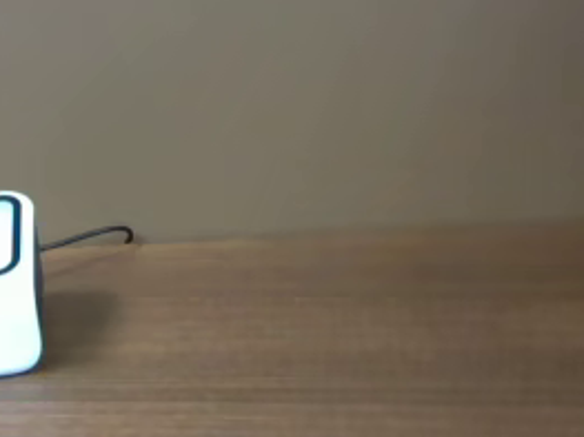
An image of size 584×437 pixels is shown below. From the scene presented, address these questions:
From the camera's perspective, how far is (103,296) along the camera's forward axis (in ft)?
1.76

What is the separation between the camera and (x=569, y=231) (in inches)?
24.46

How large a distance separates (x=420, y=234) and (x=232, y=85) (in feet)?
0.65

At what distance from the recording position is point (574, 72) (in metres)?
0.60

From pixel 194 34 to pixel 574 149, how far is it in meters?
0.31

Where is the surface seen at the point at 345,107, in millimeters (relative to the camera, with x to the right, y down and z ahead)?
(38, -87, 595)

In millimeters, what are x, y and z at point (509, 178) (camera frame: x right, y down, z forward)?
(170, -31, 630)

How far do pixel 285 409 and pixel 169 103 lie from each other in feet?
0.93

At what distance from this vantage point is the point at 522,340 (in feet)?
1.55

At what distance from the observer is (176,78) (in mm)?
576

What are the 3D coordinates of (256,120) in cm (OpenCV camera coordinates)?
(-3.1, -7.8, 59.4)

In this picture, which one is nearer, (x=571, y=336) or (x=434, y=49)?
(x=571, y=336)

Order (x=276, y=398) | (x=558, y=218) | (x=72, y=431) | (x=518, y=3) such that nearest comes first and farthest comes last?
(x=72, y=431) < (x=276, y=398) < (x=518, y=3) < (x=558, y=218)

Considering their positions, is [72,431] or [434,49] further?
[434,49]

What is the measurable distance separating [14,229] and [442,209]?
1.161ft

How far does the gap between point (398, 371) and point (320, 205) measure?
21.5 centimetres

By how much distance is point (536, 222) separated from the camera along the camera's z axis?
2.090 ft

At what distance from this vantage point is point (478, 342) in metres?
0.47

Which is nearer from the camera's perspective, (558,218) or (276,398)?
(276,398)

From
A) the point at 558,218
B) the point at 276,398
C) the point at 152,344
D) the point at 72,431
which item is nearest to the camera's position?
the point at 72,431

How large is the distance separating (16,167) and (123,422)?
294 millimetres

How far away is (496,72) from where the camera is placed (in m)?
0.59

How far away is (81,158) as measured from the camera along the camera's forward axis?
0.60 meters
